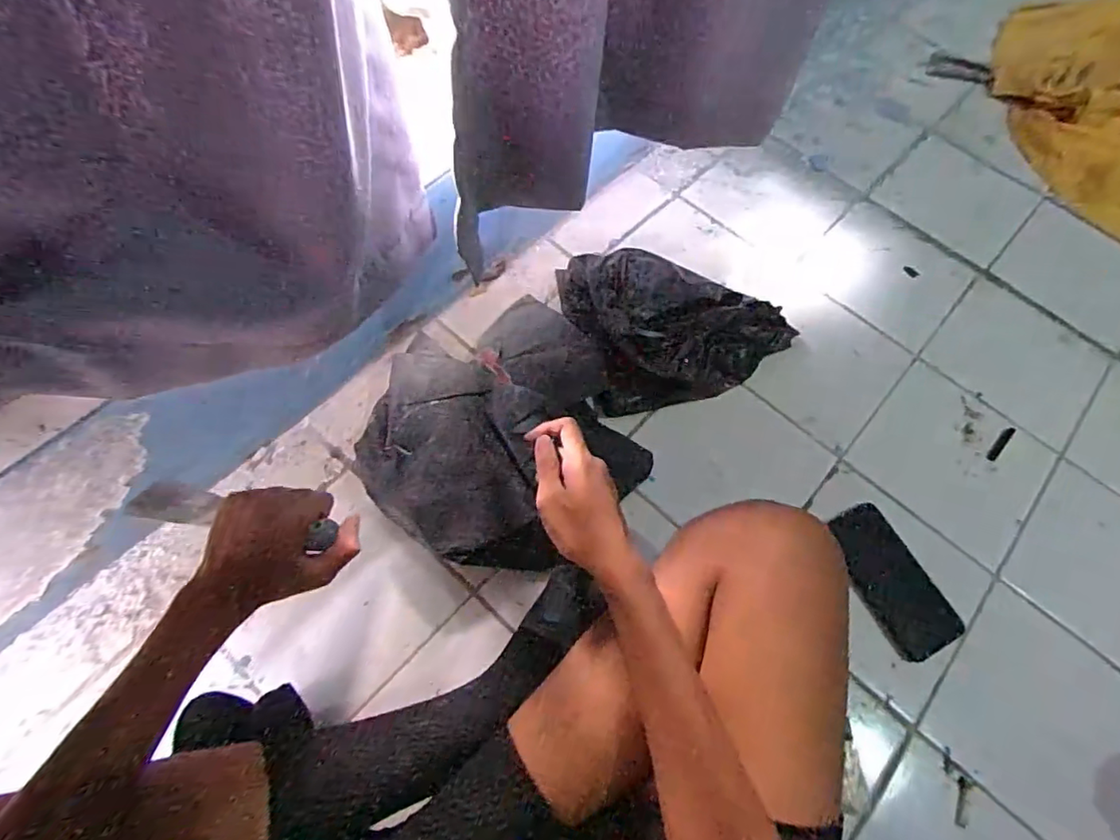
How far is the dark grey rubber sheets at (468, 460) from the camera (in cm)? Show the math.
Edges: (399, 518), (593, 342)
True span parallel to the image plane ≈ 30.1 cm
Span in the image = √((593 - 399)² + (518 - 342)²) = 262 px
Focal length ≈ 580 px
Distance = focal length × true span / span in the image = 580 × 30.1 / 262 = 66.6 cm
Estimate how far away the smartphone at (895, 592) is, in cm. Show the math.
Edges: (841, 511), (939, 652)
True span parallel to the image plane ≈ 18.6 cm
Span in the image = √((939 - 841)² + (652 - 511)²) = 172 px
Distance = focal length × true span / span in the image = 580 × 18.6 / 172 = 62.7 cm
